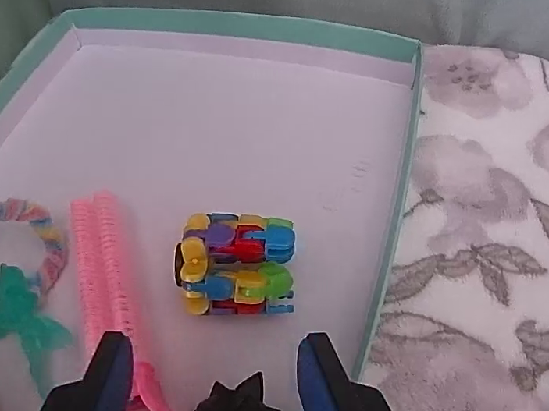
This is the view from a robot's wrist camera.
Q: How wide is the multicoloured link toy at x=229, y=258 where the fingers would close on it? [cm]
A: 4.1 centimeters
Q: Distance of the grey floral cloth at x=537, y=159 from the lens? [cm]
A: 20.5 centimeters
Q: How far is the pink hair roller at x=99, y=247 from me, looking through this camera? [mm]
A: 194 millimeters
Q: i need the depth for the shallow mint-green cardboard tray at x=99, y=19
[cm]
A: 29.7 centimeters
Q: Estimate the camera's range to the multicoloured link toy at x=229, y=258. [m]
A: 0.179 meters
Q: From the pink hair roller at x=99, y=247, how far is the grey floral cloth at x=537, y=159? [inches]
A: 8.6 inches
